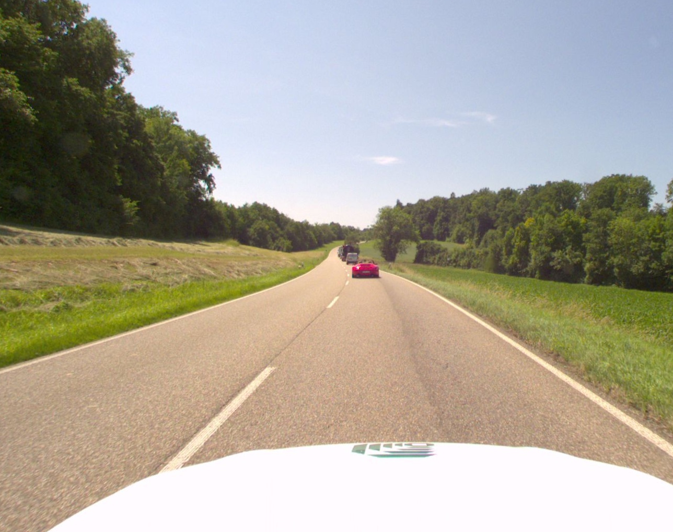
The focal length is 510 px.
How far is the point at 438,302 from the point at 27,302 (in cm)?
1117

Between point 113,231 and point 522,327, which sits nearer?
point 522,327

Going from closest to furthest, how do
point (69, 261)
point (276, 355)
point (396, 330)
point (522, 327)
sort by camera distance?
point (276, 355)
point (522, 327)
point (396, 330)
point (69, 261)

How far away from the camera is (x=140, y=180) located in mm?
64639

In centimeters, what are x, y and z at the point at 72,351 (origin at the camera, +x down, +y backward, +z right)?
(143, -912, -440)

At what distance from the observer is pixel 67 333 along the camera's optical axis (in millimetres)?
10179

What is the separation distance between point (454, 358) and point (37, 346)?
6942 mm

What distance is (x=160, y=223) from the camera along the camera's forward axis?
71484 millimetres

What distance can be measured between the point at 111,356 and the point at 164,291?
1171 cm

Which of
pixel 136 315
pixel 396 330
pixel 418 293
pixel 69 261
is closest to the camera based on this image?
pixel 396 330

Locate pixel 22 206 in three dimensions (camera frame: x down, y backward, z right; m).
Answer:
(-3.86, -35.22, -20.21)

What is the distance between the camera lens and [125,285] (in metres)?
18.3

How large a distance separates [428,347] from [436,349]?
169 millimetres

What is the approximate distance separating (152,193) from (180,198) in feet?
56.7

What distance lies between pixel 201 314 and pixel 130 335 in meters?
3.78

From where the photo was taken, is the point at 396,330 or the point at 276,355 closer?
the point at 276,355

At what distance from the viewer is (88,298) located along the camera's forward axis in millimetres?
15620

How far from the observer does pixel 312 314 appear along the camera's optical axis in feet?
44.4

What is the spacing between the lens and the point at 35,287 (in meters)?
14.1

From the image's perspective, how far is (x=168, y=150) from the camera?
80.1 m

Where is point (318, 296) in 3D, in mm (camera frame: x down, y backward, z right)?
(1142, -19482, -575)

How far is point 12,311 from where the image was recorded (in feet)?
40.3
